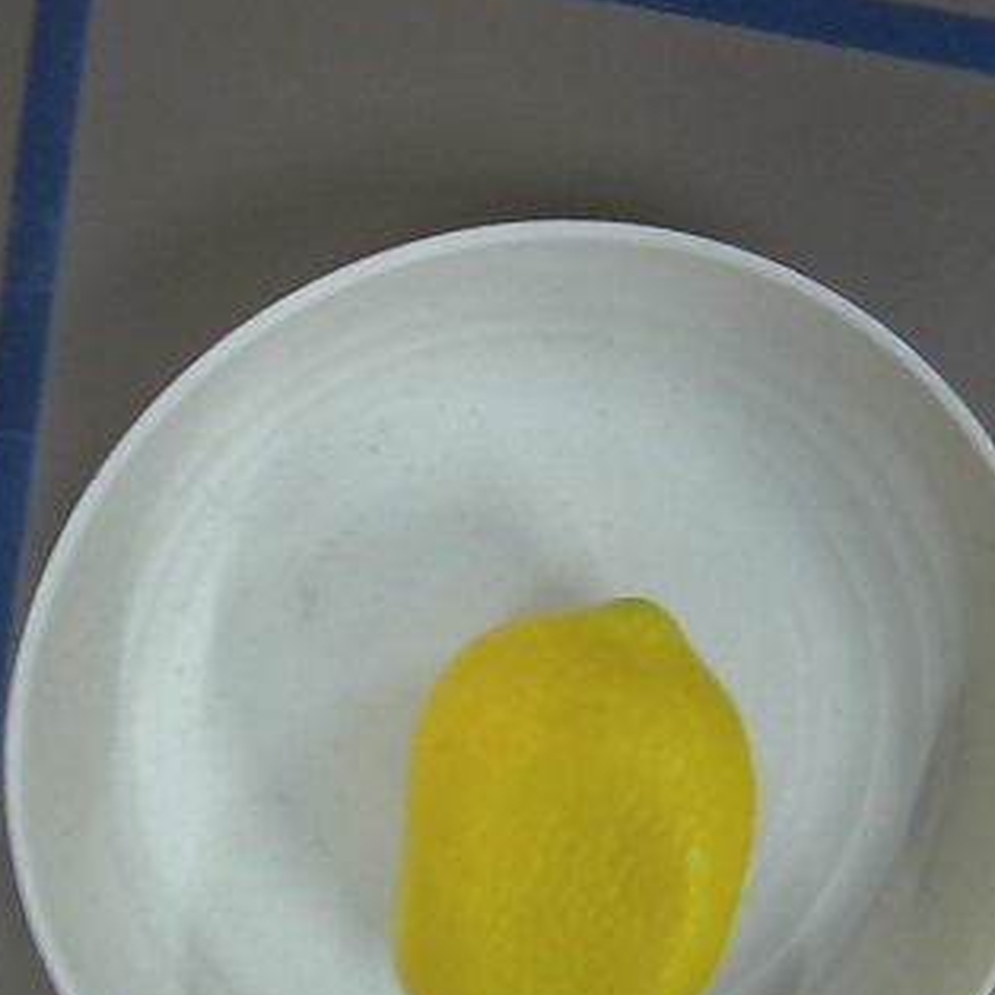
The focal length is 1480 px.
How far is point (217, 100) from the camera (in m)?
0.272
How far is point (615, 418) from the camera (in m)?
0.281
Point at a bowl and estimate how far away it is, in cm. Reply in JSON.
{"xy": [494, 424], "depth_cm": 28.1}
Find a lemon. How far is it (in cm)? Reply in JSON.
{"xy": [583, 786], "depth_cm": 23.7}
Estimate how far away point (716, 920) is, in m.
0.241
